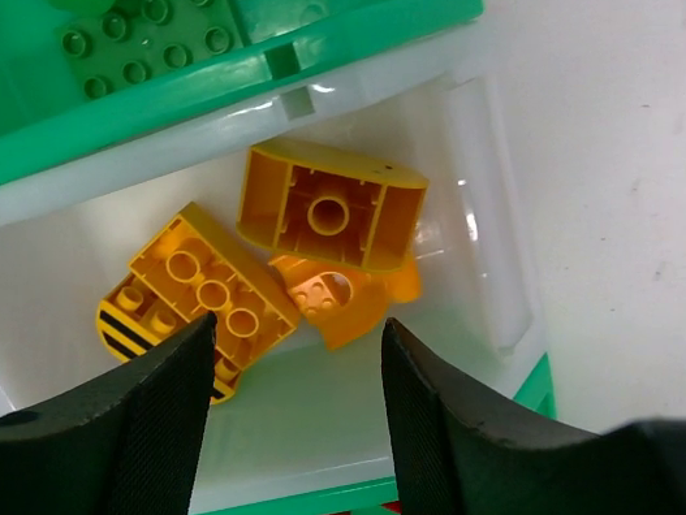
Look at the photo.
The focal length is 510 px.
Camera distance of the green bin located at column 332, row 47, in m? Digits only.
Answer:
0.115
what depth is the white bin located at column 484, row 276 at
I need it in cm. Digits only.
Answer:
17.2
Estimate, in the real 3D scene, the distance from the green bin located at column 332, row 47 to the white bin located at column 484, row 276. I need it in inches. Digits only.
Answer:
3.6
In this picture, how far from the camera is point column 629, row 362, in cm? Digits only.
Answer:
23.5
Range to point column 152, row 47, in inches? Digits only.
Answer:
6.9
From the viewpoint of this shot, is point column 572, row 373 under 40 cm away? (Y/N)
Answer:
Y
